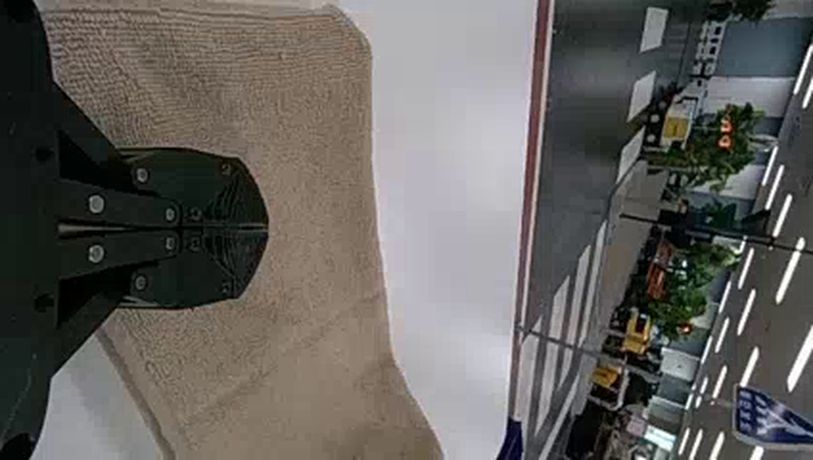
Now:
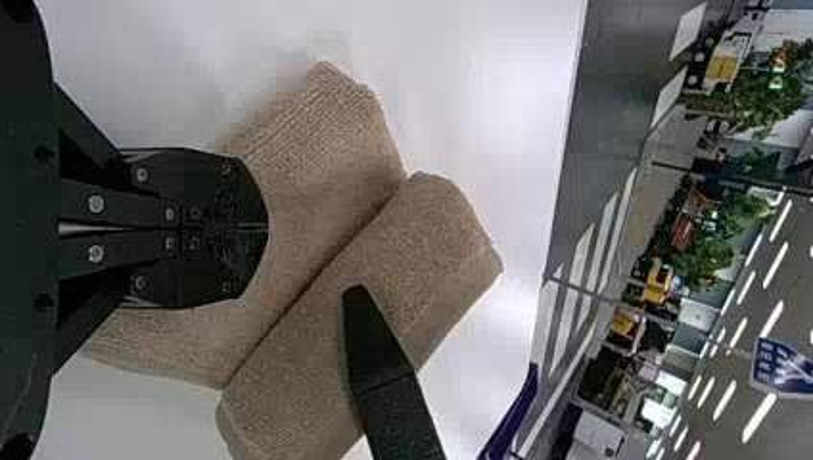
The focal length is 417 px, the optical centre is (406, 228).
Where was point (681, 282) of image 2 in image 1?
[660, 332]
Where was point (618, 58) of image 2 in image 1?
[580, 120]
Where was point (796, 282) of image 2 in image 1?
[767, 328]
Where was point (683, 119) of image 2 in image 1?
[646, 174]
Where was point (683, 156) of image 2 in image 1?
[649, 208]
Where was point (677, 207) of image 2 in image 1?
[649, 257]
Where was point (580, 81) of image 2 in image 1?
[546, 141]
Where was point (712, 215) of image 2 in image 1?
[682, 264]
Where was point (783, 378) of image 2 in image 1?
[765, 428]
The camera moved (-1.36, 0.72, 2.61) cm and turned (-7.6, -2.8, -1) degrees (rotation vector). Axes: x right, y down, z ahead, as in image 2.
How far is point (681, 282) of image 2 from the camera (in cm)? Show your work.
Match in image 1: (660, 332)
Lens distortion: small
Corrected for the turn = (660, 332) rotated by (7.6, 2.8, 1) degrees = (681, 282)
Parallax in x = 681 - 681 = 0 px, too small to triangulate
Depth by eye ≈ 909.5 cm
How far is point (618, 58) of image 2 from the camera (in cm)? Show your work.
Match in image 1: (580, 120)
Lens distortion: small
Corrected for the turn = (580, 120) rotated by (7.6, 2.8, 1) degrees = (616, 59)
Parallax in x = 616 - 618 = -2 px, too small to triangulate
Depth by eye ≈ 367.5 cm
